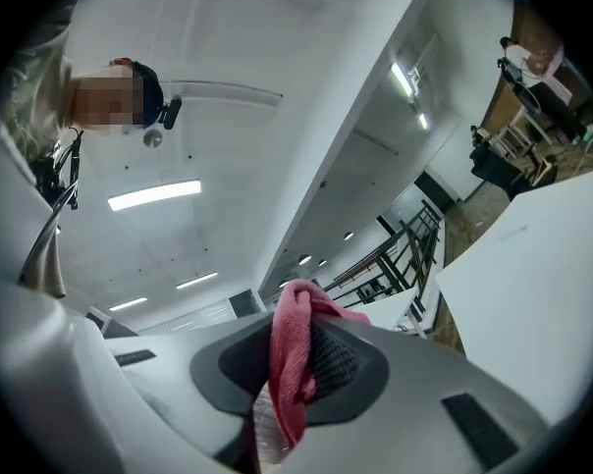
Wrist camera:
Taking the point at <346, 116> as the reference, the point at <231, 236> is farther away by 2.96 meters.
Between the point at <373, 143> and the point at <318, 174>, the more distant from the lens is the point at <373, 143>.
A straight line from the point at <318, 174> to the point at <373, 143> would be 3.31 meters long.
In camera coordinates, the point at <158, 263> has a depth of 3.25 meters.
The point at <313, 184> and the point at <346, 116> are 0.88 meters apart.
